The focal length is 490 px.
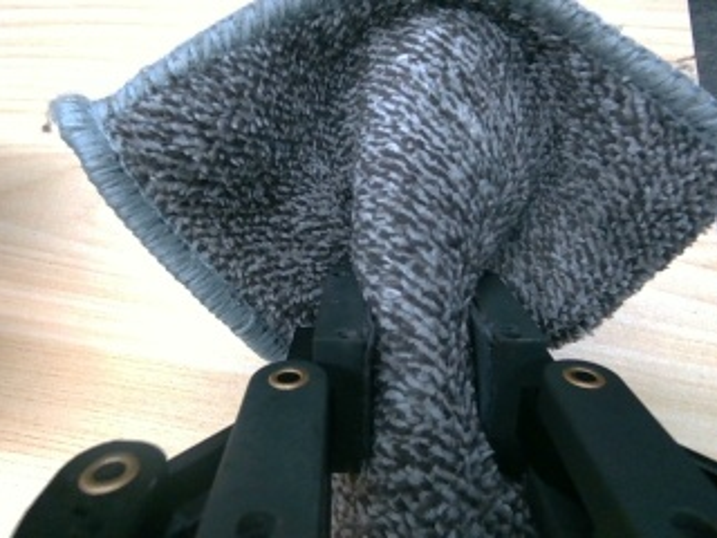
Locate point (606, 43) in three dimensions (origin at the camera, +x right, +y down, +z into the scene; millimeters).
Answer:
(44, -40, 86)

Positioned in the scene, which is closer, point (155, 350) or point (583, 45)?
point (583, 45)

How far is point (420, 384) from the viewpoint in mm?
77

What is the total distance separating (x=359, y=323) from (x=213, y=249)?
3.4 centimetres

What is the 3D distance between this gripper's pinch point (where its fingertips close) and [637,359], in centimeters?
9.2

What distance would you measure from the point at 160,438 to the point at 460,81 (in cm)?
14.2

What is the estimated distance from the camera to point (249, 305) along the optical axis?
0.097 m

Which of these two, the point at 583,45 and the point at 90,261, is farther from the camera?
the point at 90,261

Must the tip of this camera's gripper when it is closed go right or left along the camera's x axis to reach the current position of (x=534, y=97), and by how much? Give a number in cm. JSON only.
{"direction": "right", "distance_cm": 2.4}

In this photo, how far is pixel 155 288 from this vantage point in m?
0.184

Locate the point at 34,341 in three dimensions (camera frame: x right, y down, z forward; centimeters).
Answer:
(-12.0, 2.7, 18.0)

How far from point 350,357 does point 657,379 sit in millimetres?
124

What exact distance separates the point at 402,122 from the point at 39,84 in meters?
0.235

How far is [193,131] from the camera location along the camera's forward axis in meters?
0.087

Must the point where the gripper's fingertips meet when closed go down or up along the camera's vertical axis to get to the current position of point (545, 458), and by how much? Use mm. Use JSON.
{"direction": "down", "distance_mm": 21}

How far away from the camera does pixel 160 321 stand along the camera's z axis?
0.584 feet

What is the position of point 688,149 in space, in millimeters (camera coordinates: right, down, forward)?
(57, -21, 83)

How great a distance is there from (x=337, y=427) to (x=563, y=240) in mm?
57

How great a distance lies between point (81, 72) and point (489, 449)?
0.259 meters

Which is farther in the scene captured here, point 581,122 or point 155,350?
point 155,350

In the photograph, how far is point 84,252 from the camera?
0.639 ft

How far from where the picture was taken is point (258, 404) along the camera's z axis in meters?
0.065

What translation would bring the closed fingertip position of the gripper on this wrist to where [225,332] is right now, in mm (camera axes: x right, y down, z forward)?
(-58, 16, 62)

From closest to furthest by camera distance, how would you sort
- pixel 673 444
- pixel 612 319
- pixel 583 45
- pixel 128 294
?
pixel 673 444, pixel 583 45, pixel 612 319, pixel 128 294

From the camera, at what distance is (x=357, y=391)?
74mm

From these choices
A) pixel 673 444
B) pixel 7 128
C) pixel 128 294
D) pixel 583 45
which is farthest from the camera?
pixel 7 128

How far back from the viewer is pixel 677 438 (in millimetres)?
143
